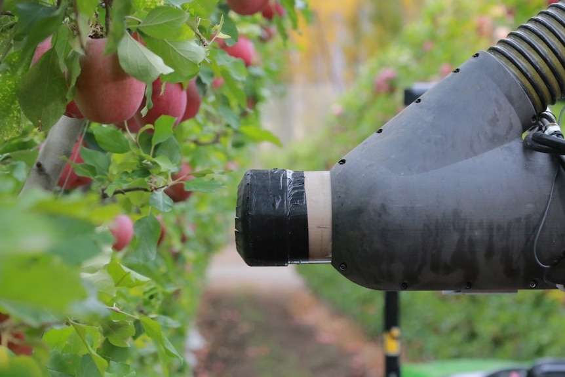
Operator: Give me the range from the camera to the apple on branch at (105, 86). I need it in cm. Digits only.
Robot: 97.6
Operator: What distance separates the black tape wrap from the camera? I need it in cm. Digits only.
Robot: 98.0
Operator: How much more distant from the viewpoint is the twig at (132, 190) than the green leaf at (43, 91)? I need it in cm. Digits only.
Robot: 21.2
Operator: Who's closer to the camera, the surface at (402, 245) or the surface at (40, 285)?
Robot: surface at (40, 285)
Operator: i need the depth for the surface at (545, 94)
I need it in cm. Digits only.
Robot: 103.8
